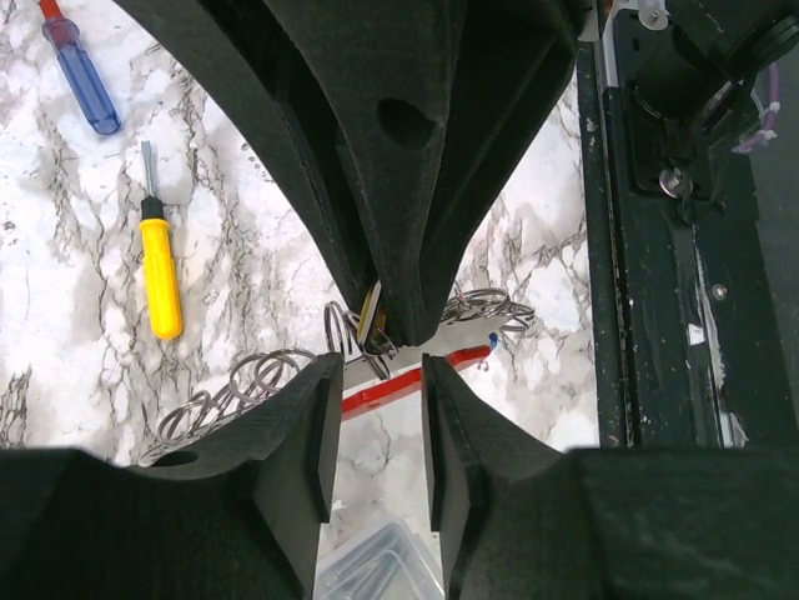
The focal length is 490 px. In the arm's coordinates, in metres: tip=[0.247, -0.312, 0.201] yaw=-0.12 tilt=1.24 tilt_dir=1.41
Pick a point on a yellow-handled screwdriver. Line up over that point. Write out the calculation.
Yellow-handled screwdriver: pixel (159, 265)
Going straight down, the gripper lands at: (381, 368)
Offset right in the image ≈ -0.138 m
Offset up in the image ≈ 0.103 m
Image right, in the arm's axes = (cos(yaw), sin(yaw)) = (cos(-0.12), sin(-0.12)) = (0.993, -0.120)
Image up, in the arm's axes = (-sin(yaw), cos(yaw)) = (0.120, 0.993)
Move = offset right × image right + offset up × image up = -0.138 × (0.993, -0.120) + 0.103 × (0.120, 0.993) = (-0.125, 0.119) m
New position = tip + move = (0.247, -0.312) + (-0.125, 0.119) = (0.122, -0.193) m
Length of the move = √((-0.125)² + 0.119²) = 0.173 m
Already lined up (within 0.02 m)? 0.173 ≥ 0.02, so no
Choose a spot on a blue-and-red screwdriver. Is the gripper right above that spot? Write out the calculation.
Blue-and-red screwdriver: pixel (59, 30)
Going straight down, the gripper lands at: (381, 368)
Offset right in the image ≈ -0.236 m
Offset up in the image ≈ 0.287 m
Image right, in the arm's axes = (cos(yaw), sin(yaw)) = (cos(-0.12), sin(-0.12)) = (0.993, -0.120)
Image up, in the arm's axes = (-sin(yaw), cos(yaw)) = (0.120, 0.993)
Move = offset right × image right + offset up × image up = -0.236 × (0.993, -0.120) + 0.287 × (0.120, 0.993) = (-0.200, 0.313) m
New position = tip + move = (0.247, -0.312) + (-0.200, 0.313) = (0.047, 0.001) m
Length of the move = √((-0.200)² + 0.313²) = 0.371 m
Lined up (within 0.02 m)? 0.371 ≥ 0.02, so no
